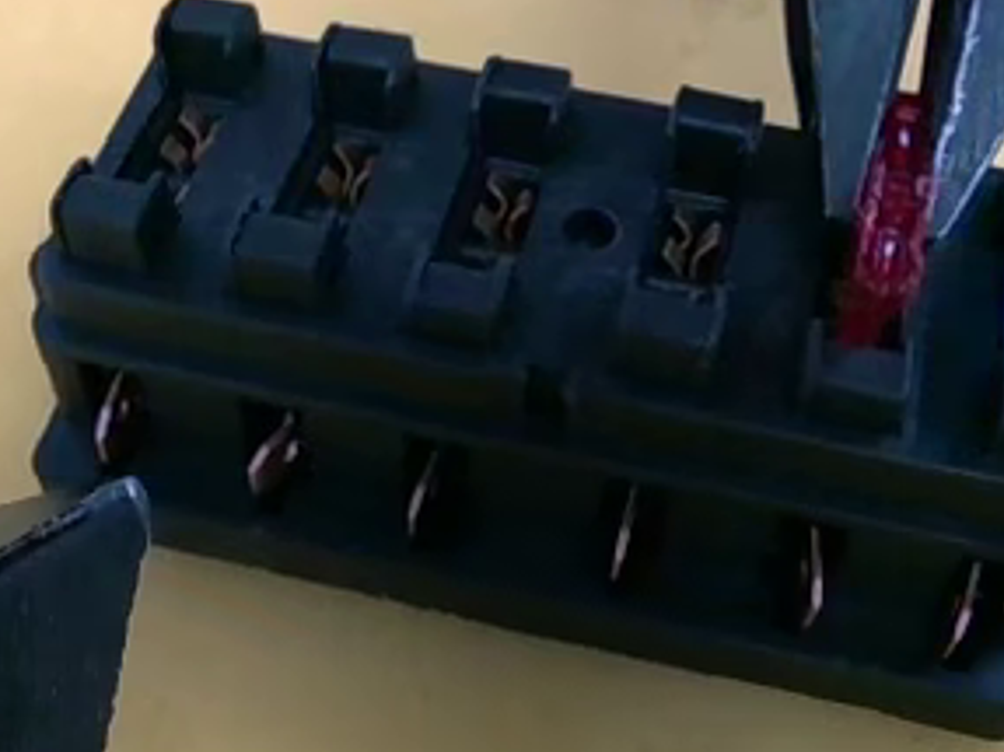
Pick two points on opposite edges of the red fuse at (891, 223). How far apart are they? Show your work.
Physical size ~ 2.2 cm
Edge pixels: (871, 345), (912, 96)
Size in the image = sqrt((912 - 871)**2 + (345 - 96)**2) = 252 px
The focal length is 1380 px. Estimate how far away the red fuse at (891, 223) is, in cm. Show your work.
Distance from the camera = focal length * physical size / size in the image = 1380 * 2.2 / 252 = 12.0 cm
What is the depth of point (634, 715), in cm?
12.9
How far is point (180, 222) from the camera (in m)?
0.12
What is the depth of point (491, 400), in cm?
11.8
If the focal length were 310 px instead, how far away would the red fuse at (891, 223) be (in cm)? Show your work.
Distance from the camera = focal length * physical size / size in the image = 310 * 2.2 / 252 = 2.7 cm
